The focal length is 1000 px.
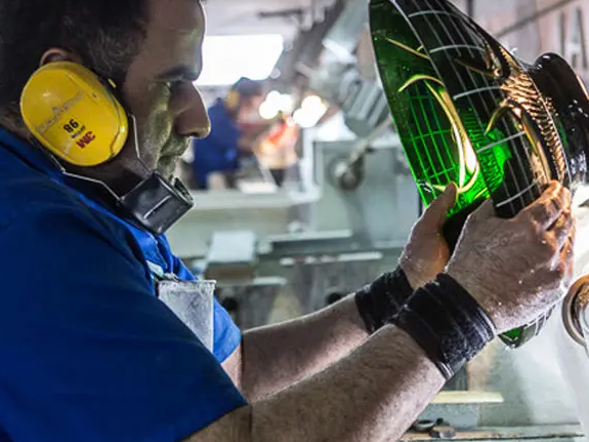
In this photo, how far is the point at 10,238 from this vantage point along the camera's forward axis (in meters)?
1.16

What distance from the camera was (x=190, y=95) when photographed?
150 centimetres

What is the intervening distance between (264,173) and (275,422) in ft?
29.6

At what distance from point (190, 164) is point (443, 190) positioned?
8971mm

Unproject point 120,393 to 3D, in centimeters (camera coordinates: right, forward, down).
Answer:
(-19, 108, 18)

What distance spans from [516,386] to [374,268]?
10.0 feet

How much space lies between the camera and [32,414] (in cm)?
110

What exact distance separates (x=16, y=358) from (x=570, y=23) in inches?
174

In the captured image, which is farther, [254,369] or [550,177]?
[254,369]

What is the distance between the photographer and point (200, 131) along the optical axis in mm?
1545

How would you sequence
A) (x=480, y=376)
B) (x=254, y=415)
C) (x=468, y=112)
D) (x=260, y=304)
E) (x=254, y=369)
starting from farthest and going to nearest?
(x=260, y=304) > (x=480, y=376) > (x=254, y=369) > (x=468, y=112) > (x=254, y=415)

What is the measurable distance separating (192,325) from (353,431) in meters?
0.49

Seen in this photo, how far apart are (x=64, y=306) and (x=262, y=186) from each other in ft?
25.8

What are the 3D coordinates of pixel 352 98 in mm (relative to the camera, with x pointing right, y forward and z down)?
(338, 5759, -696)

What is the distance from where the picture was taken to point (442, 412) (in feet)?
6.65

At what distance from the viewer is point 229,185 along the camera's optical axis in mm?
10125

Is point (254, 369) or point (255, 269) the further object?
point (255, 269)

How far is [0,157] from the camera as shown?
1.34 metres

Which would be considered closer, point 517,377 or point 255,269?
point 517,377

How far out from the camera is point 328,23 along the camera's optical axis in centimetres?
677

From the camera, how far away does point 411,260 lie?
1.67m

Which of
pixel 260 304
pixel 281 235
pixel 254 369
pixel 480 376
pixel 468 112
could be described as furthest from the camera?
pixel 281 235

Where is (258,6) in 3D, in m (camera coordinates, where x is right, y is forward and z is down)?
(-0.37, 10.82, -2.26)
